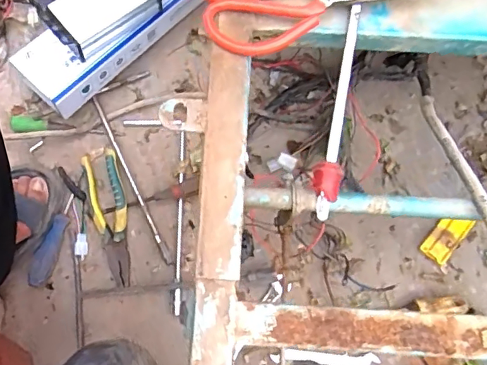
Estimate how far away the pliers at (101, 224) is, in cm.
73.2
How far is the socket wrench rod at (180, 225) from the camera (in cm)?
73.1
